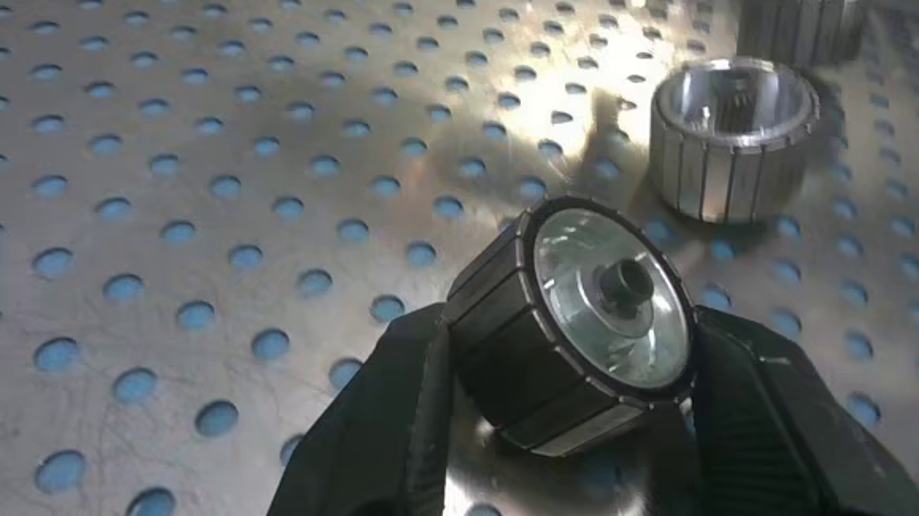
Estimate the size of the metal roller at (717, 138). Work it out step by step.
True size ≈ 3.6 cm
Endpoints: (650, 135), (814, 144)
Apparent size = √((814 − 650)² + (144 − 135)²) = 164 px
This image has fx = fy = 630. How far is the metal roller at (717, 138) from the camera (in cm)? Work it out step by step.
Depth = focal length × true size / apparent size = 630 × 3.6 / 164 = 13.8 cm
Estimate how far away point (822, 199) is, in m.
0.166
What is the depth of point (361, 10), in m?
0.208
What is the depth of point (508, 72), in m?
0.193
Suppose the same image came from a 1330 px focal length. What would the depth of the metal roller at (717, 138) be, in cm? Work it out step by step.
Depth = focal length × true size / apparent size = 1330 × 3.6 / 164 = 29.2 cm
